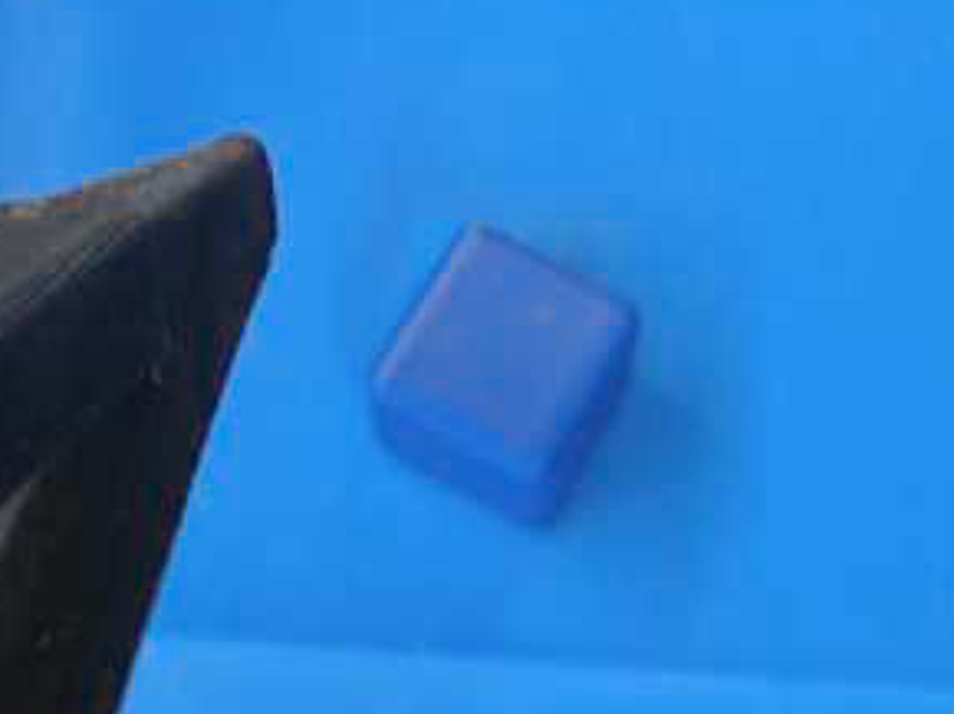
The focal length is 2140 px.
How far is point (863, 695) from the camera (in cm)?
41.4
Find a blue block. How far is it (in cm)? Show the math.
Location: (504, 373)
Opposite edges: (446, 478), (559, 269)
Apparent size = √((559 − 446)² + (478 − 269)²) = 238 px
Actual size ≈ 4.6 cm
Depth = focal length × actual size ÷ apparent size = 2140 × 4.6 ÷ 238 = 41.4 cm
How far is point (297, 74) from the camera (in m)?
0.464
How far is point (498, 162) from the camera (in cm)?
45.9
